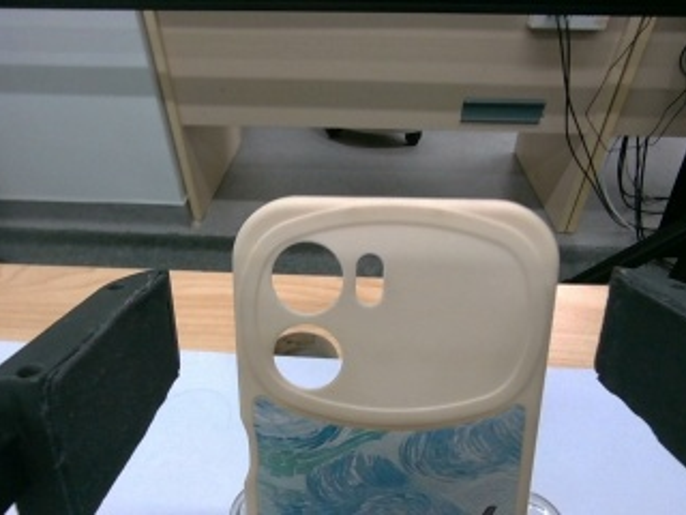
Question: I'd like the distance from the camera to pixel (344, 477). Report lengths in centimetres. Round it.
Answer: Close to 13 centimetres.

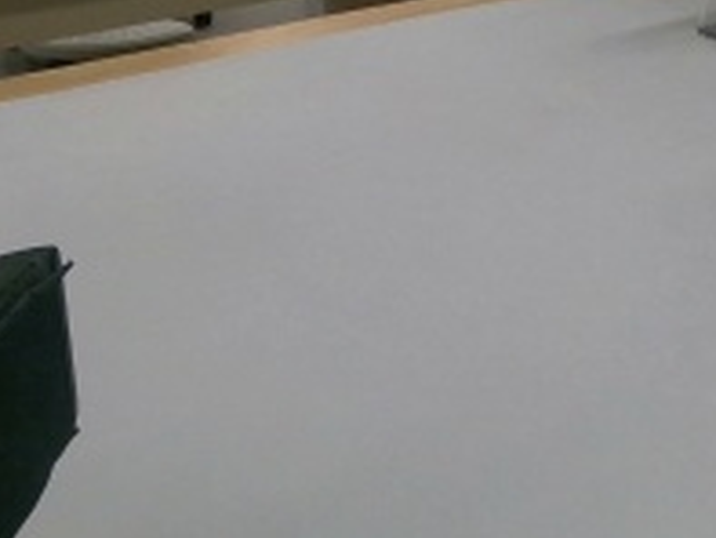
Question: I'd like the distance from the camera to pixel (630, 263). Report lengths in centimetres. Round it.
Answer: Close to 28 centimetres.

